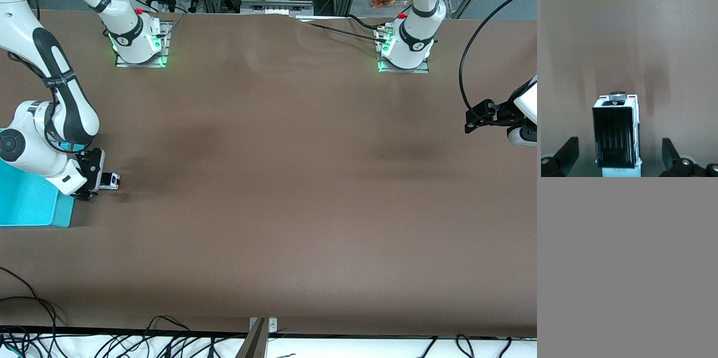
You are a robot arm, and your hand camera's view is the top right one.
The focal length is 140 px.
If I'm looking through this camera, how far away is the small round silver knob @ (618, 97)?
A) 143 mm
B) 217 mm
A
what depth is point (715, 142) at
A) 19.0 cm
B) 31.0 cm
A
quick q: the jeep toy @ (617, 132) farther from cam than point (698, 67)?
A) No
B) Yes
A
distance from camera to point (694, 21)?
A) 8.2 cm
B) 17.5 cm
B
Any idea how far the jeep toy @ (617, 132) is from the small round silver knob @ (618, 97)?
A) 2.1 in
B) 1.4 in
B
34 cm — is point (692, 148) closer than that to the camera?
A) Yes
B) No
A
